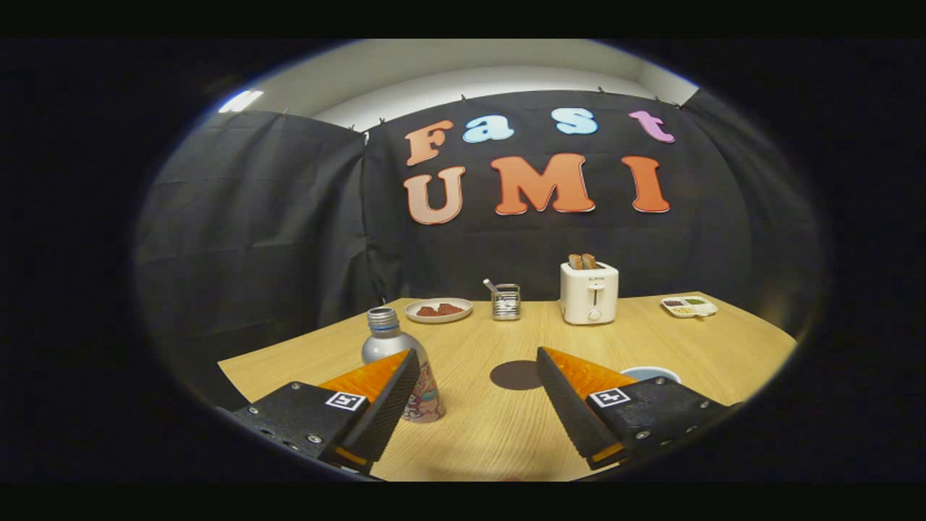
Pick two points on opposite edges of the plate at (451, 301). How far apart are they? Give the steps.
Actual size ≈ 21.1 cm
Edge pixels: (405, 312), (471, 308)
Size in the image = √((471 - 405)² + (312 - 308)²) = 66 px
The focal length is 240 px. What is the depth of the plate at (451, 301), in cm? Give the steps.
Distance = focal length · actual size / size in the image = 240 · 21.1 / 66 = 76.7 cm
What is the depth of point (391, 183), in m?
1.12
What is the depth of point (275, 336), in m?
0.79
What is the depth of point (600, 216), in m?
0.75
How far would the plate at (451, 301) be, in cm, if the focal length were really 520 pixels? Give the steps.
Distance = focal length · actual size / size in the image = 520 · 21.1 / 66 = 166.2 cm
